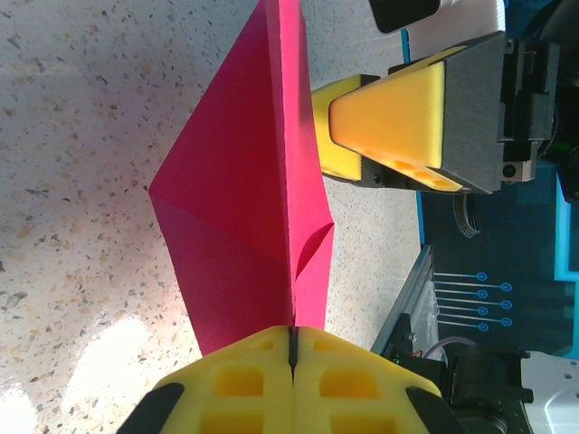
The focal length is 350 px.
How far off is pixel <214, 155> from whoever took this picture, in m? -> roughly 0.108 m
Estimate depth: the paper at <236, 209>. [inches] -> roughly 4.1 in
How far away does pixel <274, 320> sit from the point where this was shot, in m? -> roughly 0.108 m
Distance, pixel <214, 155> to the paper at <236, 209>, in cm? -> roughly 1.9 cm
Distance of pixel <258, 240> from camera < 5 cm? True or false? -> false
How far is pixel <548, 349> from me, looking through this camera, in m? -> roughly 0.631 m
